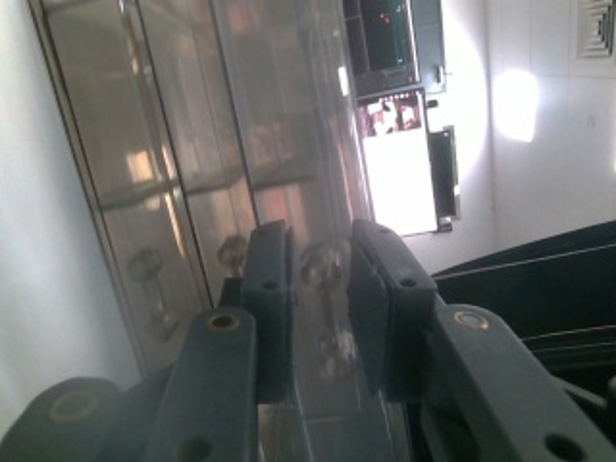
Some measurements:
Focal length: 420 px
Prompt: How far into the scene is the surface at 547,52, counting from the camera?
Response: Somewhere near 3175 millimetres.

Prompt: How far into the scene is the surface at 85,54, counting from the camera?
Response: Somewhere near 141 millimetres.

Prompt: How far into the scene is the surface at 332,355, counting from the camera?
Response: Somewhere near 123 millimetres.

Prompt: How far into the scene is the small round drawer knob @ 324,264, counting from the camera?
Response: Somewhere near 122 millimetres.

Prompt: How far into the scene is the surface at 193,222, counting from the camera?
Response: Somewhere near 147 millimetres.

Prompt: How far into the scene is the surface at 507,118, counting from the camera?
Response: Somewhere near 3722 millimetres.

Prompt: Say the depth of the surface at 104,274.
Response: Somewhere near 154 millimetres.

